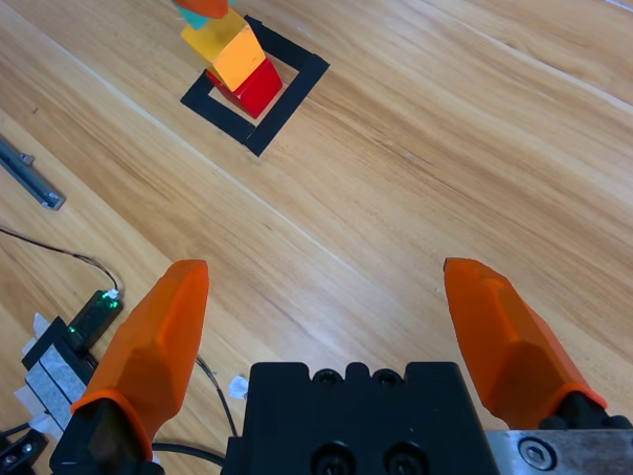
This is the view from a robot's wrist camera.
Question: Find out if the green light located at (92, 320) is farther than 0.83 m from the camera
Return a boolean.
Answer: False

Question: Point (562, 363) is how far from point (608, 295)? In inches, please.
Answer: 9.6 in.

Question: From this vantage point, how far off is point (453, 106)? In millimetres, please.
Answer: 332 mm.

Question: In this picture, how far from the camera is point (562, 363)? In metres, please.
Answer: 0.091 m.

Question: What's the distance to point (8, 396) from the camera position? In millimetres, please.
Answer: 368 mm.

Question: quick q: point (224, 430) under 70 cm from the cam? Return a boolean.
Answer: True

